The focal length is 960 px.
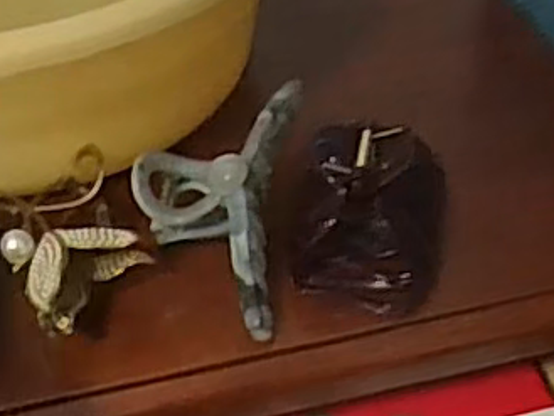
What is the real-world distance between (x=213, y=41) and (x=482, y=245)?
163 mm

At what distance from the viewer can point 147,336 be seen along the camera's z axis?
1.331ft

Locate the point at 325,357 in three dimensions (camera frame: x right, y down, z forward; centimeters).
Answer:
(1.9, 6.0, 39.0)

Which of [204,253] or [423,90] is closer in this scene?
[204,253]

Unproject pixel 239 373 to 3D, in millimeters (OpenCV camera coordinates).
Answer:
(-15, 66, 386)

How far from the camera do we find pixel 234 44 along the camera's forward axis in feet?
1.66

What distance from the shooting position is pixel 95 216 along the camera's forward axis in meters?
0.43

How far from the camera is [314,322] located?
39.7 cm

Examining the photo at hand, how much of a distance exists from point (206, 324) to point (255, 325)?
1.37 inches

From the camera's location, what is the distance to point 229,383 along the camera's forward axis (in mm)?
386

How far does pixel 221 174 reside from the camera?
404 millimetres

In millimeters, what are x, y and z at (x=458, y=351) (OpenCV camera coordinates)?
(78, 61, 418)

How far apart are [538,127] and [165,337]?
0.23 meters

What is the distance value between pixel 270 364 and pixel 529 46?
27.9 centimetres

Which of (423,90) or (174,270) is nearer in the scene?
(174,270)

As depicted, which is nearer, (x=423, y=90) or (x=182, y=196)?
(x=182, y=196)

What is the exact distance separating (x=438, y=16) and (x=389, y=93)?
0.260 feet

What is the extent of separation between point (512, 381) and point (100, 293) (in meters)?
0.20

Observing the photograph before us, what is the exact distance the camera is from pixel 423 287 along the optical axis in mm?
421

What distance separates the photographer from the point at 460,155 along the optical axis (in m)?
0.50

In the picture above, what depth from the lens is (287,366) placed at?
15.25 inches
